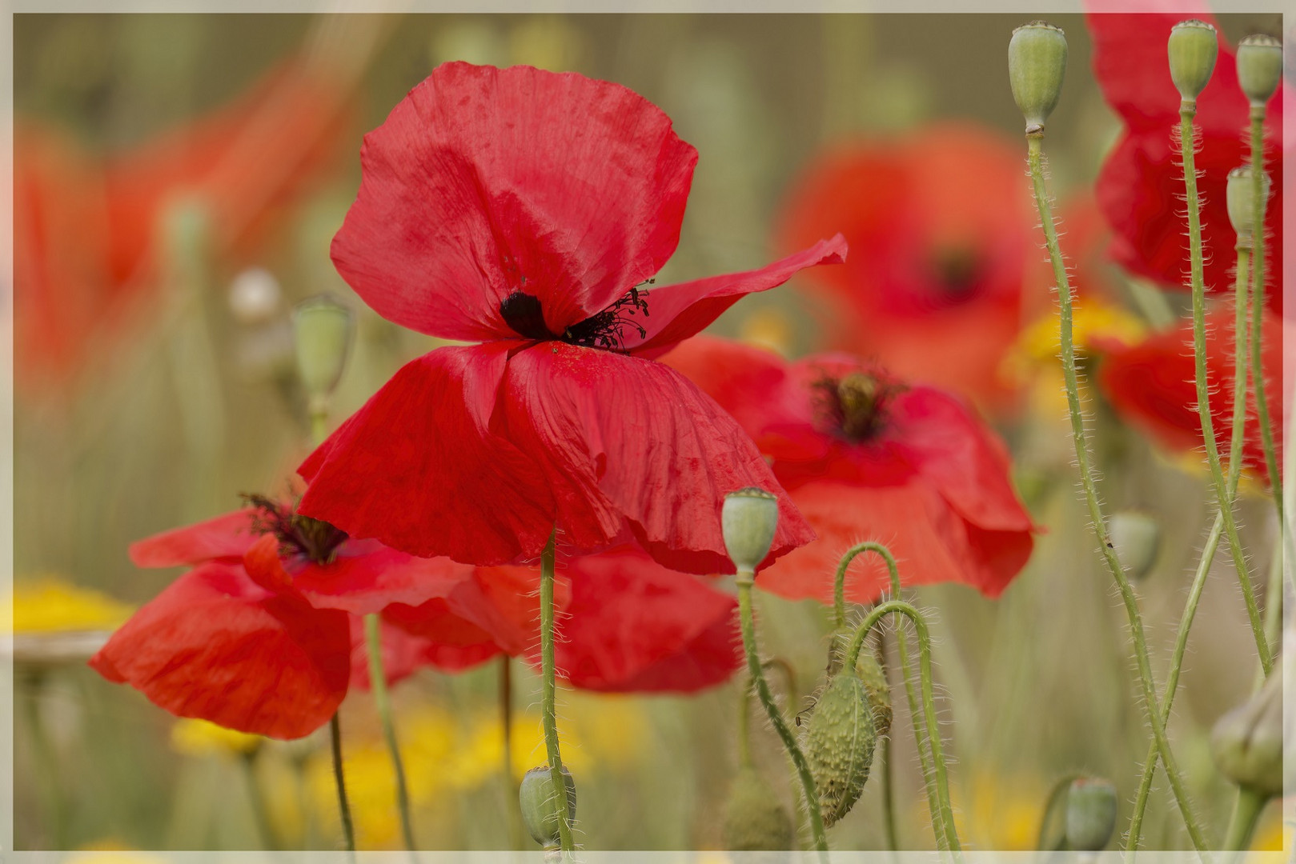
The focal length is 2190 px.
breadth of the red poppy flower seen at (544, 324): 7.7 centimetres
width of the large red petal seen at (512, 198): 6.0 centimetres
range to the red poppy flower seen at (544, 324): 36.5 centimetres
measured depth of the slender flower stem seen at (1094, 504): 33.4 centimetres
